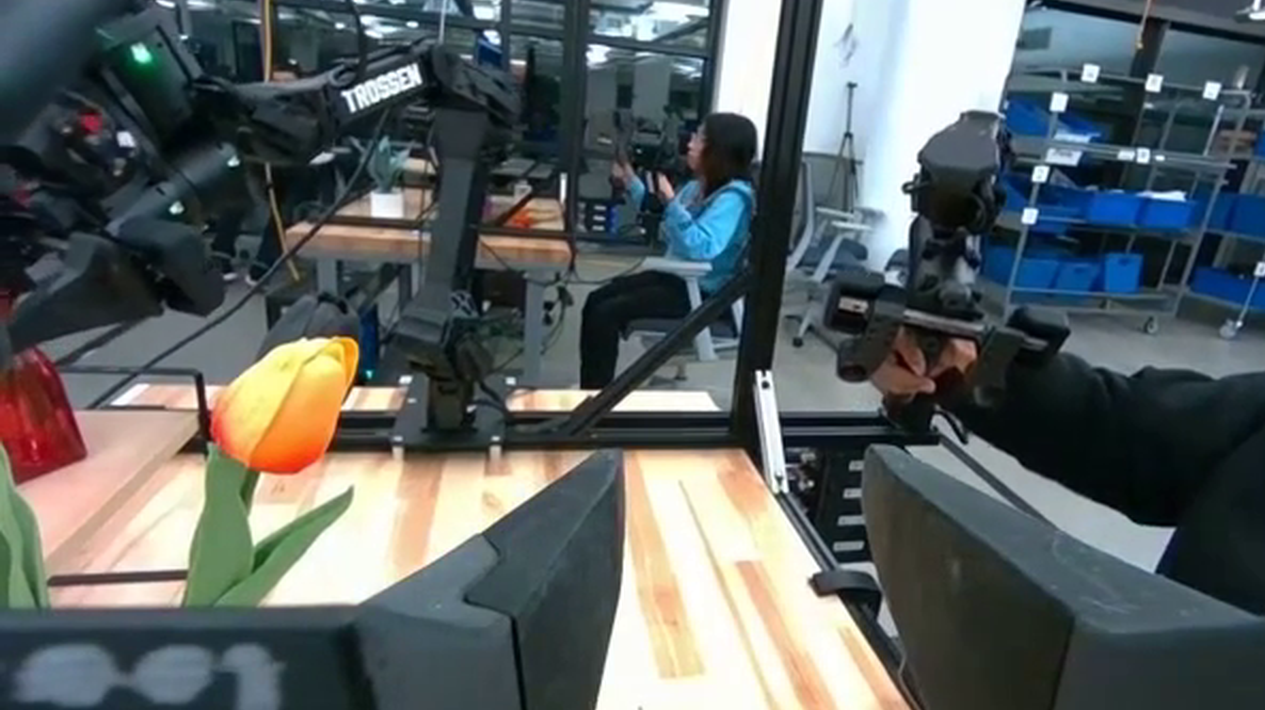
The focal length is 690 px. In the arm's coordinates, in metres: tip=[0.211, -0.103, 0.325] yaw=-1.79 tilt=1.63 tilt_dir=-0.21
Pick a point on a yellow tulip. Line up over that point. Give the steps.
Yellow tulip: at (278, 408)
Where the gripper would land: below the picture
Error right in the picture ≈ -0.127 m
Error up in the picture ≈ 0.090 m
Picture right, in the arm's axes = (cos(yaw), sin(yaw)) = (cos(-1.79), sin(-1.79)) = (-0.217, -0.976)
Picture up, in the arm's axes = (-sin(yaw), cos(yaw)) = (0.976, -0.217)
Move = error right × picture right + error up × picture up = -0.127 × (-0.217, -0.976) + 0.090 × (0.976, -0.217) = (0.115, 0.104) m
New position = tip + move = (0.211, -0.103) + (0.115, 0.104) = (0.326, 0.001) m
Length of the move = √(0.115² + 0.104²) = 0.155 m
Lined up to begin with (within 0.02 m)? 0.155 ≥ 0.02, so no
